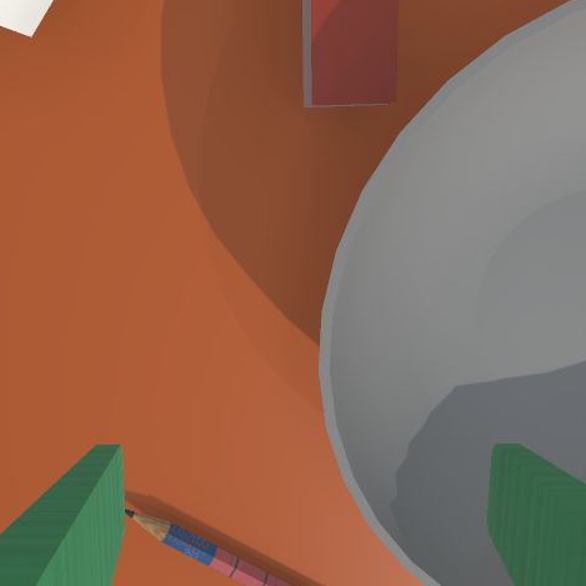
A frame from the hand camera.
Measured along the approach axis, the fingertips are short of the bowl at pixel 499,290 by 11.7 centimeters.
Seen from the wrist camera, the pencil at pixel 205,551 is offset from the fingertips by 2.6 centimeters left.
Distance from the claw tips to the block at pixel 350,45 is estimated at 12.2 centimeters.
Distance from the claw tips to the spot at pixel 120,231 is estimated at 13.5 centimeters.
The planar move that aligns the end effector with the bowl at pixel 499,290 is 7.4 centimeters right and 1.0 centimeters up.
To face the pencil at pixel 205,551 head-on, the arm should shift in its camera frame down.
